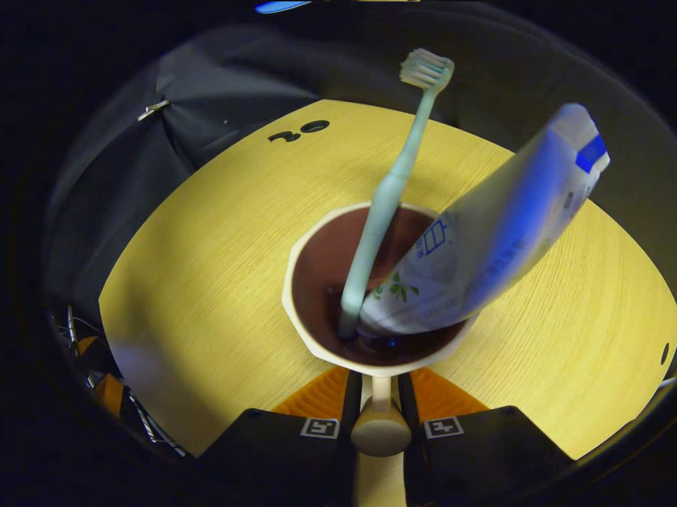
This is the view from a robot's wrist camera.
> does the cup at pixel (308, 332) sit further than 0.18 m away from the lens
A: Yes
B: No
B
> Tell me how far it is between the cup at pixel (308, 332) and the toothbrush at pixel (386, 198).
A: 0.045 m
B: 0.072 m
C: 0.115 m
B
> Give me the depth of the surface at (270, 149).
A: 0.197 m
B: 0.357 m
B
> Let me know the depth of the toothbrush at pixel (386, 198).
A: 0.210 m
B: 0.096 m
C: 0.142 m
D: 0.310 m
B
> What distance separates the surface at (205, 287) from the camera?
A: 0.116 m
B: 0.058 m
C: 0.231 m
C
